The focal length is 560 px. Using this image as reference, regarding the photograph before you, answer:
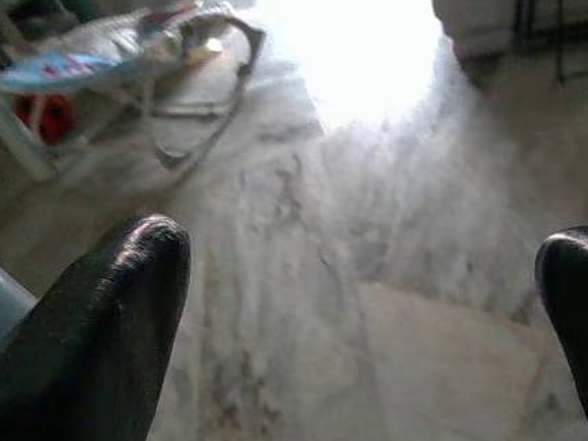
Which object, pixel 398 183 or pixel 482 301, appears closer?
pixel 482 301

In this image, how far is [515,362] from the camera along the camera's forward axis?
781 millimetres

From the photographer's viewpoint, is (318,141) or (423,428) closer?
(423,428)

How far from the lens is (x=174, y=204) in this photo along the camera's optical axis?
1276 millimetres

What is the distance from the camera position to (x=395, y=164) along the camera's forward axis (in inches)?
44.94

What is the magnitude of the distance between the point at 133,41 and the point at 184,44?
0.618ft

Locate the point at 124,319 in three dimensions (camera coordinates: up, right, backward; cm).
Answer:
(-1.3, -2.2, -7.2)

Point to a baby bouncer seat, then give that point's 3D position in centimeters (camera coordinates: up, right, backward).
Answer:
[152,56], at (37.8, -32.3, -128.1)

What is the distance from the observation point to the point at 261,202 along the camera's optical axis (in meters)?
1.187

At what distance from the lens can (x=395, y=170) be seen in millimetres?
1128

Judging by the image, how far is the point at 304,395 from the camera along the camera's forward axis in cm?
84.6

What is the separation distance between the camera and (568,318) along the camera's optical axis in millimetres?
88

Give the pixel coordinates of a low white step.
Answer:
(481, 12)

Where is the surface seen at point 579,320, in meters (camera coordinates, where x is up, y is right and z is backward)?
(-0.016, 0.046, -0.085)

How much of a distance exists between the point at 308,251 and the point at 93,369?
98.0 centimetres

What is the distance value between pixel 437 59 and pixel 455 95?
17.8 centimetres

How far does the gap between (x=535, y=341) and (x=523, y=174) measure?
0.355 m

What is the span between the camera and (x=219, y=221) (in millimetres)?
1181

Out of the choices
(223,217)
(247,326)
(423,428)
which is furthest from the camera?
(223,217)
